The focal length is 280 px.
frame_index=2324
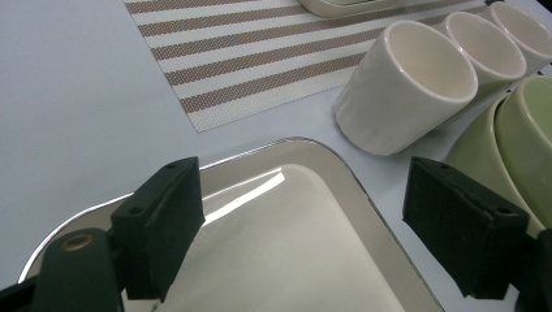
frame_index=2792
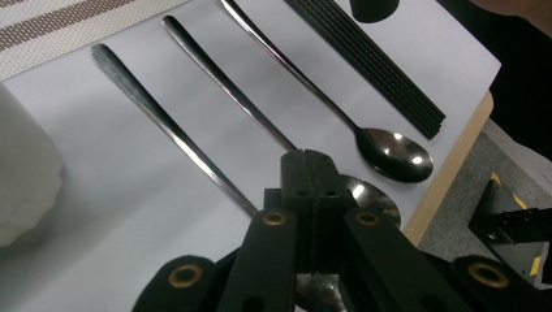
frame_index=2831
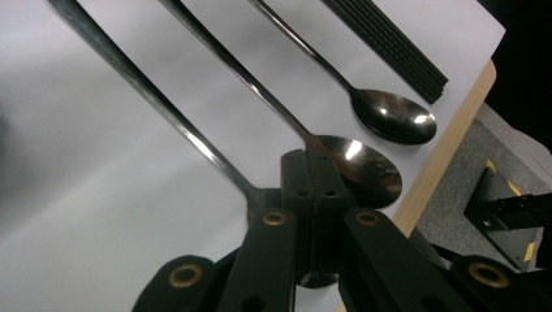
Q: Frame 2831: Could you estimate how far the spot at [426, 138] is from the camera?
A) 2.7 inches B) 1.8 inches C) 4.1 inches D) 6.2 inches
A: D
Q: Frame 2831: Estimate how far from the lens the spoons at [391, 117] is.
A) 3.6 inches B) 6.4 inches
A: B
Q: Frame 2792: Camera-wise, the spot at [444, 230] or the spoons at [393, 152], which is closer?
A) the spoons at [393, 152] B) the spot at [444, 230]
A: A
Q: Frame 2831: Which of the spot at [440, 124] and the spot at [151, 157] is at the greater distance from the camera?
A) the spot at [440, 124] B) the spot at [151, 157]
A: A
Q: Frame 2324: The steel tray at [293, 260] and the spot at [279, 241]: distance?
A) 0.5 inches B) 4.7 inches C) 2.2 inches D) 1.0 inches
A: A
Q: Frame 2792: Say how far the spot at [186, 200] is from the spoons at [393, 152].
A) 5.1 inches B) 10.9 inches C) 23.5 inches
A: A
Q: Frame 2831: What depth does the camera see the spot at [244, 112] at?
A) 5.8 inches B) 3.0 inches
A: A
